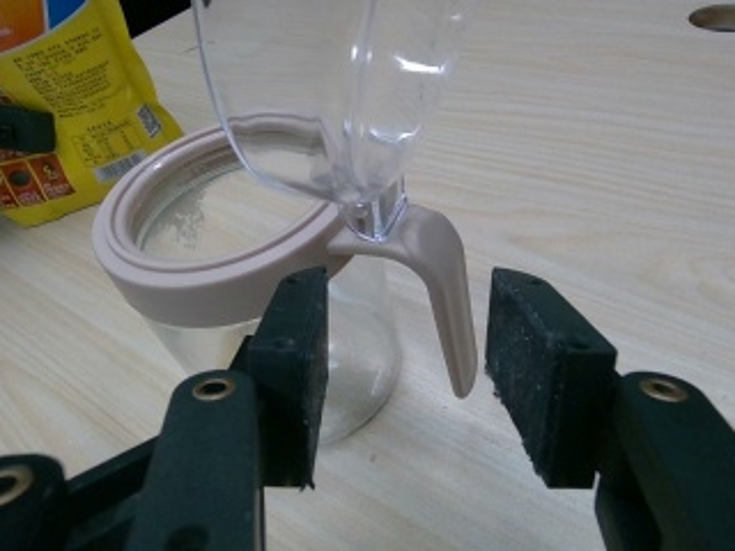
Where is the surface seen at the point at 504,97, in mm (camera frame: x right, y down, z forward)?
(91, -119, 332)

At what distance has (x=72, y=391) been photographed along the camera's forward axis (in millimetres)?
222

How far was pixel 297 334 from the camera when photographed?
0.245 ft

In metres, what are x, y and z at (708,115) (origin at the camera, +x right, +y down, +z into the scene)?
(0.193, -0.091, 0.281)

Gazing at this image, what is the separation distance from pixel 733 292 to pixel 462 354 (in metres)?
0.133

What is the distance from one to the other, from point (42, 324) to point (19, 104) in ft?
0.412

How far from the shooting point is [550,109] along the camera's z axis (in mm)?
313

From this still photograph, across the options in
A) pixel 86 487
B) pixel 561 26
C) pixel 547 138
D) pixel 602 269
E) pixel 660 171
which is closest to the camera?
pixel 86 487

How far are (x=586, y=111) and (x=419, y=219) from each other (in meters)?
0.237

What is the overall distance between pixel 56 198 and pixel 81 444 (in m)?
0.178

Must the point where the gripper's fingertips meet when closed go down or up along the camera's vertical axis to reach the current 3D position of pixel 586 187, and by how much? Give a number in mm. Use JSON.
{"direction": "up", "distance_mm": 52}

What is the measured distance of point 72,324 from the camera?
9.91 inches

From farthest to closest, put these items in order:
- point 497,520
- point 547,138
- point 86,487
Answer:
point 547,138, point 497,520, point 86,487

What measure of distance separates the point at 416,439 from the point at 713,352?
114mm

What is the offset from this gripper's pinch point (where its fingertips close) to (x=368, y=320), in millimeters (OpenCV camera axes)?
(-8, 9, 60)

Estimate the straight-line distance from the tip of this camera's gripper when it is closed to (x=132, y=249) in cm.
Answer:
7.5

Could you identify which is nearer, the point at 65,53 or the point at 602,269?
the point at 602,269

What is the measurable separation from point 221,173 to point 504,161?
170 millimetres

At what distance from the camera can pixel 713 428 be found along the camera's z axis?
0.199 ft

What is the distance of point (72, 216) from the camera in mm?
321

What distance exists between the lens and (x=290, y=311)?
0.082 metres

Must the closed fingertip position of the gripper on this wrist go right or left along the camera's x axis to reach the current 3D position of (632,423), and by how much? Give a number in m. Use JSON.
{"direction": "right", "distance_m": 0.025}

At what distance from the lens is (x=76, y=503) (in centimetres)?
6.2

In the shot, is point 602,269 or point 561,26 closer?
point 602,269

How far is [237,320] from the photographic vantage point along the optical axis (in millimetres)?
125

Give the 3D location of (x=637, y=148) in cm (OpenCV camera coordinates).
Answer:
(14.8, -7.0, 27.3)

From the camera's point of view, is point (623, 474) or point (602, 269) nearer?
point (623, 474)
